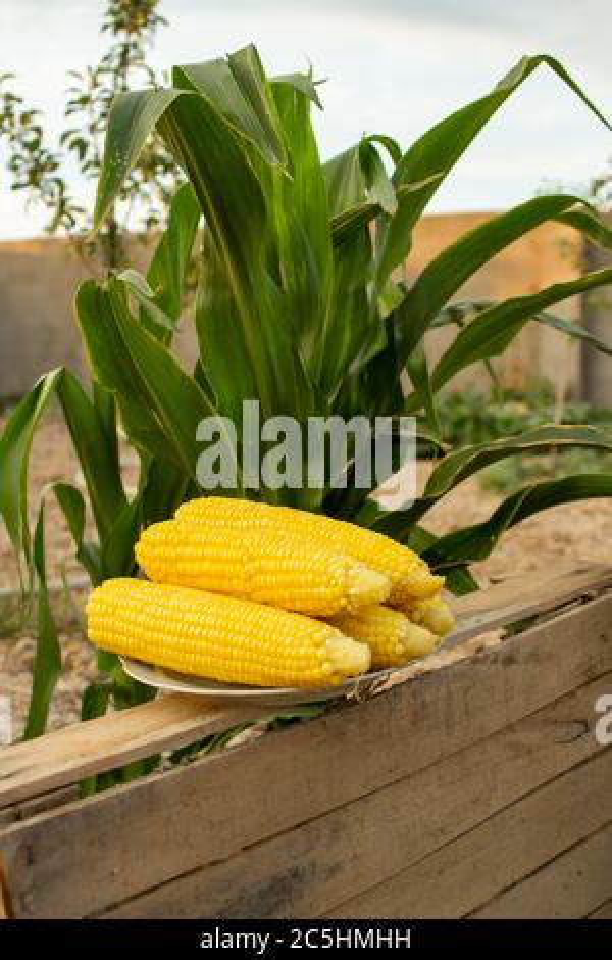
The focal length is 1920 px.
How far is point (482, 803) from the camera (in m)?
1.45
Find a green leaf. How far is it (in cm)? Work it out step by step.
Position in the image: (241, 256)
Edge pixels: (196, 97), (282, 411)
Apparent span = sqrt((282 - 196)^2 + (411 - 97)^2) = 326 px
True span: about 23.2 cm
Depth = focal length * true span / apparent span = 1920 * 23.2 / 326 = 136.6 cm
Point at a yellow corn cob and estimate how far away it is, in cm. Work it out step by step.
Position in the image: (219, 636)
Edge pixels: (86, 611), (368, 666)
Apparent span = sqrt((368 - 86)^2 + (666 - 611)^2) = 287 px
True span: about 18.9 cm
Depth = focal length * true span / apparent span = 1920 * 18.9 / 287 = 126.4 cm
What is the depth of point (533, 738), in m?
1.50
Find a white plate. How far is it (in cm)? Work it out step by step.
Position in the image: (251, 693)
Edge pixels: (125, 668), (435, 652)
Apparent span = sqrt((435 - 125)^2 + (668 - 652)^2) = 310 px
True span: about 20.7 cm
Depth = focal length * true span / apparent span = 1920 * 20.7 / 310 = 128.2 cm
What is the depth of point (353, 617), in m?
1.30
